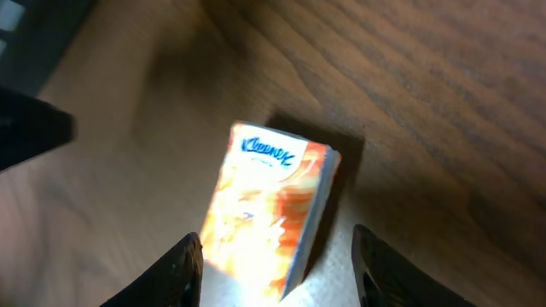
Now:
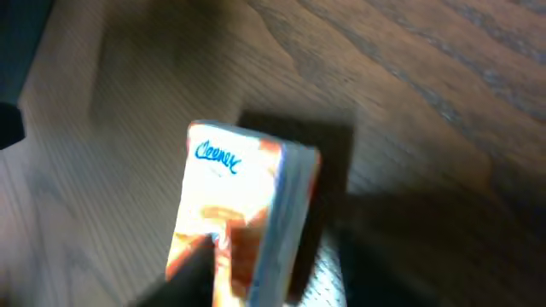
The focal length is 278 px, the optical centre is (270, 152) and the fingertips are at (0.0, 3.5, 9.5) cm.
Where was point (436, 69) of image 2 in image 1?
[433, 126]
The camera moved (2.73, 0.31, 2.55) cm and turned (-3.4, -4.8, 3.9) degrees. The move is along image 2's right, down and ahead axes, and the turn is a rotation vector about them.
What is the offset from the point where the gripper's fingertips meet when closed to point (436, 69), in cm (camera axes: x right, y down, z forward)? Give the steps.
In image 1: (433, 126)
Lens distortion: small
With the camera's turn undone = (433, 126) rotated by (3.4, 4.8, -3.9) degrees = (465, 95)
Disparity in x = 465 − 436 = 29 px
Pixels from centre = 465 − 270 = 195 px
Depth = (focal length × move right − pixels from centre × move ahead) ÷ disparity = (278 × 2.73 − 195 × 2.55) ÷ 29 = (758.94 − 497.25) ÷ 29 = 261.69 ÷ 29 = 9.0 cm
Right of the camera = (x − centre x) × depth ÷ focal length = (436 − 270) × 9.0 ÷ 278 = 5.4 cm
Down from the camera = (y − centre y) × depth ÷ focal length = (69 − 152) × 9.0 ÷ 278 = -2.7 cm
Offset = (right, down, depth) − fingertips = (5.4, -2.7, 9.0) − (0.0, 3.5, 9.5) = (5.4, -6.2, -0.5) cm
Would the fingertips close on that exact spot? no
